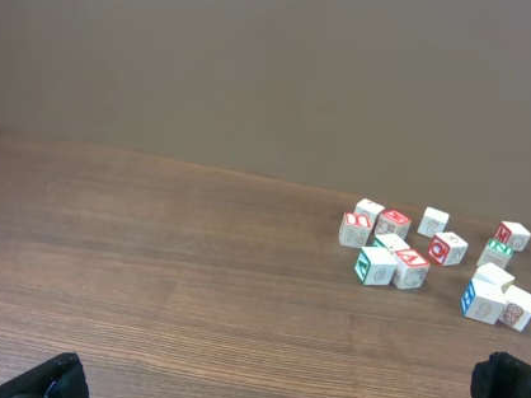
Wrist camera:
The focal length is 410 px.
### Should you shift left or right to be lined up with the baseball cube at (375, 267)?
right

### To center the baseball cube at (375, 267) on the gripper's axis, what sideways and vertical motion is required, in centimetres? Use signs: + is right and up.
(9.1, -15.0)

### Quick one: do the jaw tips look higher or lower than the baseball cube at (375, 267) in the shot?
lower

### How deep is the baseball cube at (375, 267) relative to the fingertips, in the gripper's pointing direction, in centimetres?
29.1

